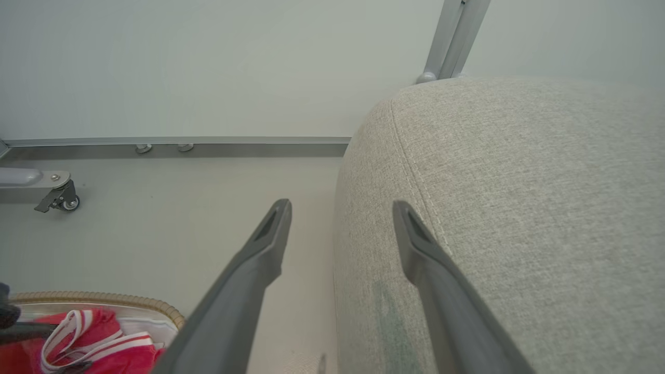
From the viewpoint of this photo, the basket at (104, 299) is 27.5 cm away.
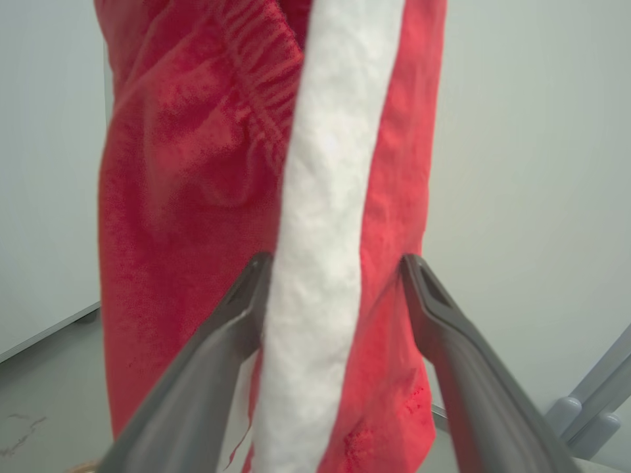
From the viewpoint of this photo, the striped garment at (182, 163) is 10.1 cm away.
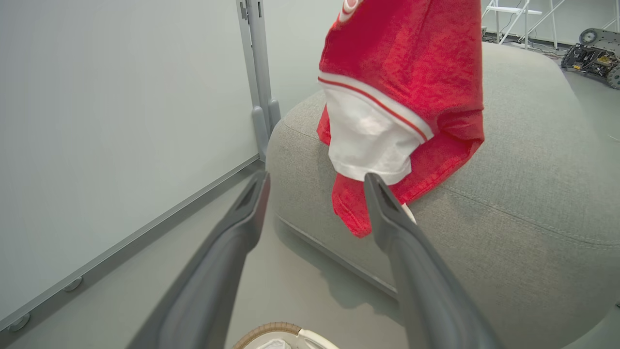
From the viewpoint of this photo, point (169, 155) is 55.0 cm away.
